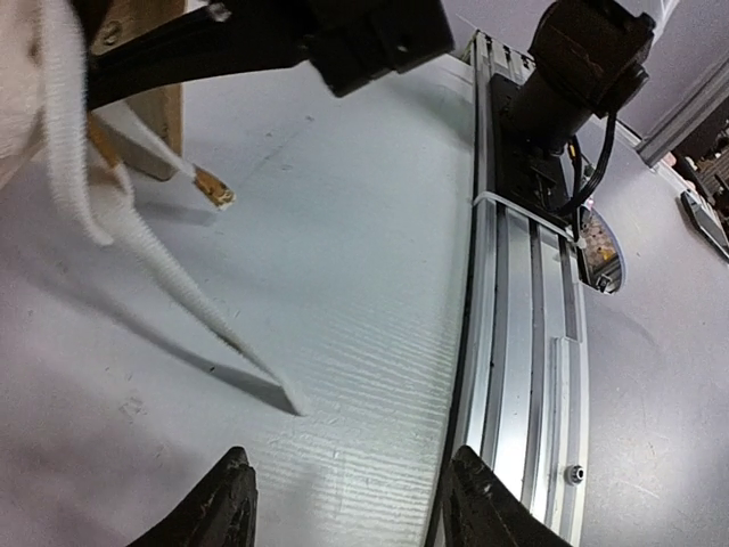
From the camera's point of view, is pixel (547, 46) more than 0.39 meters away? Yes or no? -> no
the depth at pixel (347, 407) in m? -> 0.171 meters
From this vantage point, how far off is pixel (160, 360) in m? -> 0.153 meters
